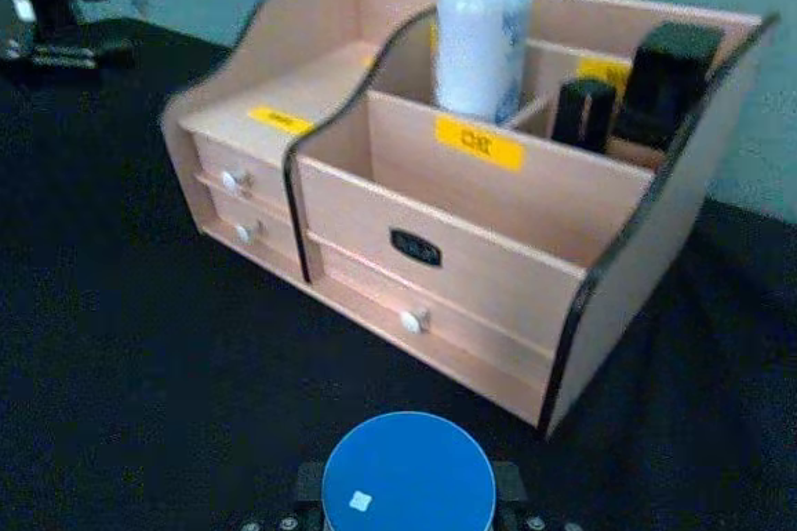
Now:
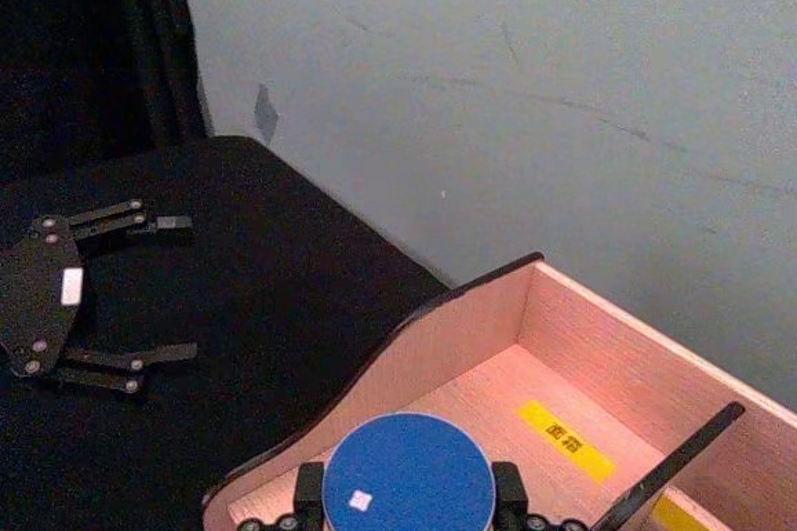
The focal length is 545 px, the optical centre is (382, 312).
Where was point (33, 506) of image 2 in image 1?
[27, 226]
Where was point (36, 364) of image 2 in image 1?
[16, 53]
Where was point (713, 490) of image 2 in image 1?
hidden
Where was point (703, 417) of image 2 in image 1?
hidden
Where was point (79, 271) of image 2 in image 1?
[27, 1]
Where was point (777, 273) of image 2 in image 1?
out of view
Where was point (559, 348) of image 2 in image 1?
[383, 24]
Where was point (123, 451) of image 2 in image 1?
[86, 192]
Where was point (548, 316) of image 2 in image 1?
[371, 1]
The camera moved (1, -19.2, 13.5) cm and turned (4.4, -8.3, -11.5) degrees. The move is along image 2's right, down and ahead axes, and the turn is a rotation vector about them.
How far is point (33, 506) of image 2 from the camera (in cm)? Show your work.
Same point in image 1: (27, 226)
Lens distortion: small
Without the rotation = (27, 226) rotated by (-4.4, 8.3, 11.5) degrees = (151, 218)
Disparity in y = 218 - 506 = -288 px
Pixels from centre = 218 - 312 = -94 px
Depth = (focal length * move down - pixels from centre * move ahead) / disparity = (545 * (-19.2) - (-94) * 13.5) / (-288) = (-10464 - (-1269)) / (-288) = -9195 / (-288) = 31.9 cm
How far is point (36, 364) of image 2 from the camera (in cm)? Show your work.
Same point in image 1: (16, 53)
Lens distortion: small
Without the rotation = (16, 53) rotated by (-4.4, 8.3, 11.5) degrees = (178, 66)
Disparity in y = 66 - 364 = -298 px
Pixels from centre = 66 - 312 = -246 px
Depth = (focal length * move down - pixels from centre * move ahead) / disparity = (545 * (-19.2) - (-246) * 13.5) / (-298) = (-10464 - (-3321)) / (-298) = -7143 / (-298) = 24.0 cm
